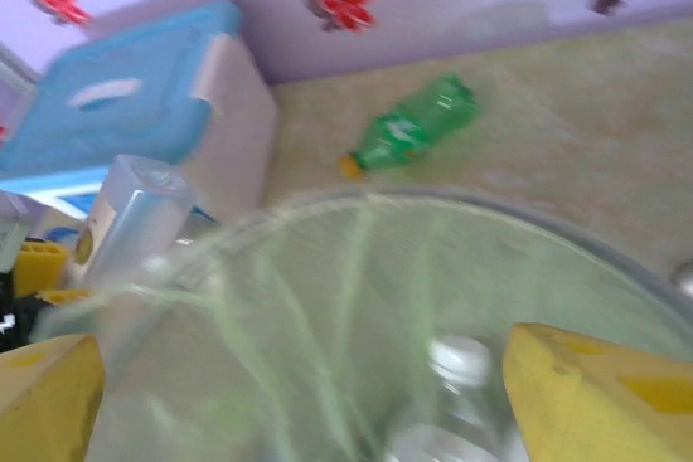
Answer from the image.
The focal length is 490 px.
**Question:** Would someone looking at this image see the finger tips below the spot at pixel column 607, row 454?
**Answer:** no

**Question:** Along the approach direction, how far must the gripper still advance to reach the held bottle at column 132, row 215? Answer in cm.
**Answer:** 23.6 centimeters

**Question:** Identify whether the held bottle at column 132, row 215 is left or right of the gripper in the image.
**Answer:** left

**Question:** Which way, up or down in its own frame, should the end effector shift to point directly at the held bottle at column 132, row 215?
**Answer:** down

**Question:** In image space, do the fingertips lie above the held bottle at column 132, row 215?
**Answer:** no

